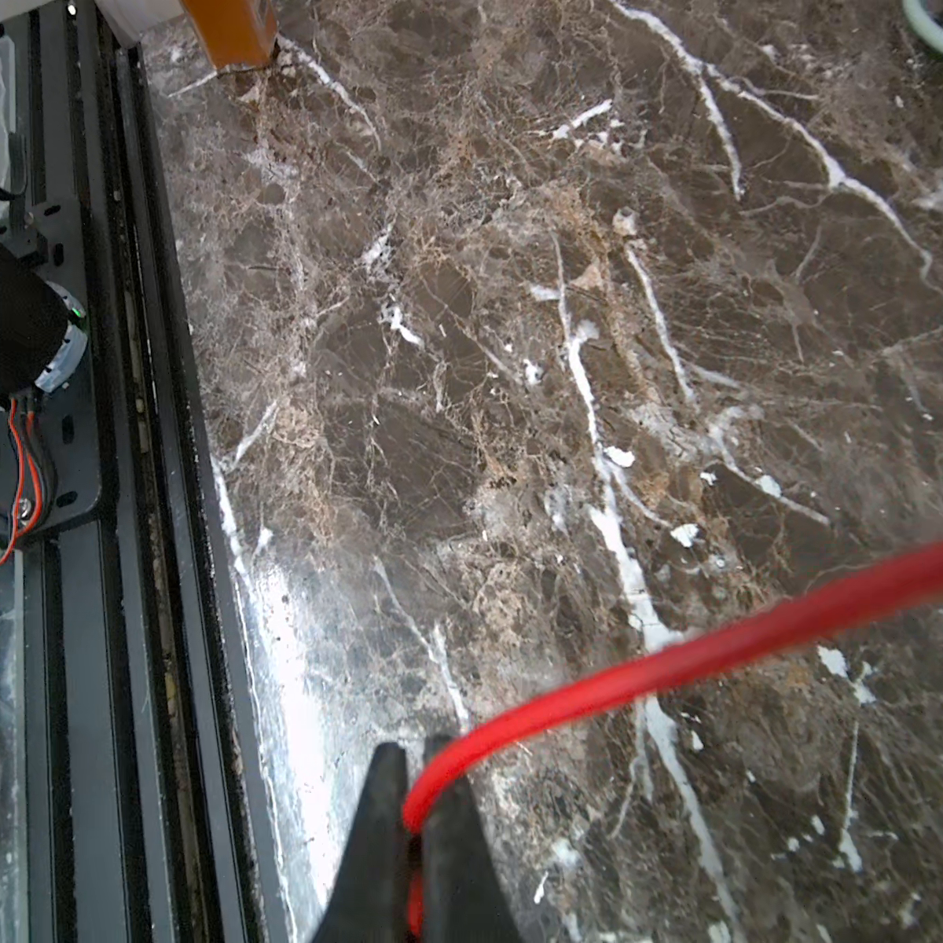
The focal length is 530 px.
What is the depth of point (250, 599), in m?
0.233
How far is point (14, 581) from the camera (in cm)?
24.6
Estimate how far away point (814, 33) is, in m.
0.291
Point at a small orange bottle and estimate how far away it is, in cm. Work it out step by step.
Location: (225, 31)
Edge pixels: (199, 34), (276, 34)
Apparent size = 276 - 199 = 77 px
Actual size: about 4.7 cm
Distance = focal length * actual size / apparent size = 530 * 4.7 / 77 = 32.4 cm
